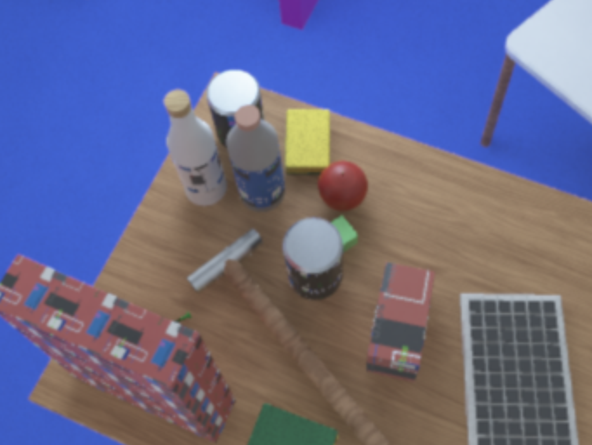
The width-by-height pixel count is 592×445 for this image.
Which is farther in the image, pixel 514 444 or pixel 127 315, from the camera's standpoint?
pixel 514 444

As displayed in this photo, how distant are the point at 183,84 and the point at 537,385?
161.6cm

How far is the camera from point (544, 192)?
1.15 m

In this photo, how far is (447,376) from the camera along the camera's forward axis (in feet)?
3.45

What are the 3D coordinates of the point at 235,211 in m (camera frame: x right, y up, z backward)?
(-0.086, 0.017, -1.161)

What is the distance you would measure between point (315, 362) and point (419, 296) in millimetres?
155

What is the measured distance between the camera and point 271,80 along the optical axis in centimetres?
237.2

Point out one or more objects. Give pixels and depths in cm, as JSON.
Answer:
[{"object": "box", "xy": [117, 346], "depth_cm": 78.3}, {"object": "can", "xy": [313, 258], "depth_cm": 100.7}, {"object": "sponge", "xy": [308, 141], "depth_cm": 117.2}, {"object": "hammer", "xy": [287, 334], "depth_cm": 105.8}]

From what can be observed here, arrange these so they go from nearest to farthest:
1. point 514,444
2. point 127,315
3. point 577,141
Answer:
point 127,315 < point 514,444 < point 577,141

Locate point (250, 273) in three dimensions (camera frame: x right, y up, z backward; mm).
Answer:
(-61, -69, -1121)

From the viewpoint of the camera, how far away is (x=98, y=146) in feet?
7.59

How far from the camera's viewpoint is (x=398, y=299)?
1013 millimetres

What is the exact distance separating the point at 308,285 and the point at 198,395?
23.4cm

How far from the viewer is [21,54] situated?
245.8 cm

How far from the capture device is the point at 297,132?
1179 millimetres

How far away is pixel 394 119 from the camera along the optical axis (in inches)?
90.46

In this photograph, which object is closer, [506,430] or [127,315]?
[127,315]

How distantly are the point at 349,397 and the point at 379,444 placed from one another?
0.07m
